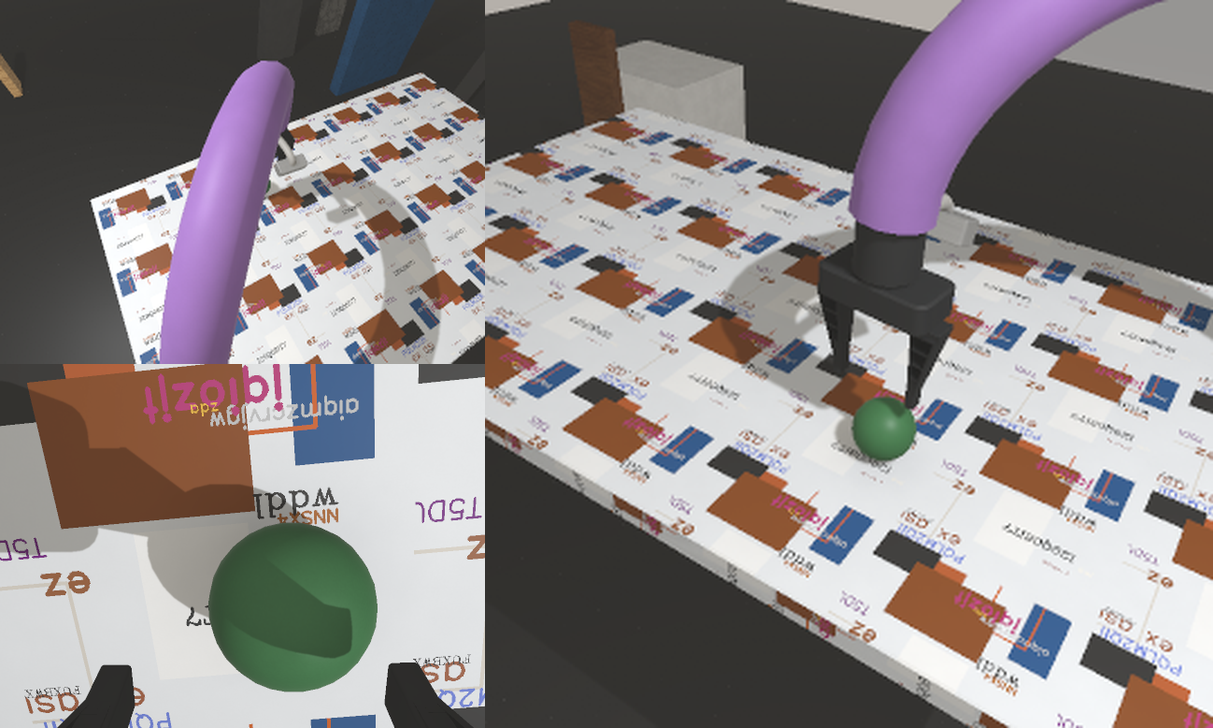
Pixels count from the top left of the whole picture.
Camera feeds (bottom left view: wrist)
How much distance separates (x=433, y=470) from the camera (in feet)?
0.591

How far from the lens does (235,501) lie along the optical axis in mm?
184

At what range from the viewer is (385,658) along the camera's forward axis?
0.207 metres

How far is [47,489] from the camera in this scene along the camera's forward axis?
0.600 ft

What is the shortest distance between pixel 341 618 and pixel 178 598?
0.258 ft

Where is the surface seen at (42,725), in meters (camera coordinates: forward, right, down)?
(0.220, -0.090, 0.081)

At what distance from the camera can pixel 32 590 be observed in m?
0.197

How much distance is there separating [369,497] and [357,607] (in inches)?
2.16

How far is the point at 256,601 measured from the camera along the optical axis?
14.2 cm

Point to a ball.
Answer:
[293, 607]

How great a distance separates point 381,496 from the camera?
183 millimetres

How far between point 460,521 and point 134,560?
12.7 centimetres

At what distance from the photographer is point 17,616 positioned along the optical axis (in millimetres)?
201

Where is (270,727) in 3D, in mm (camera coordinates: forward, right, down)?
(220, 13, 82)
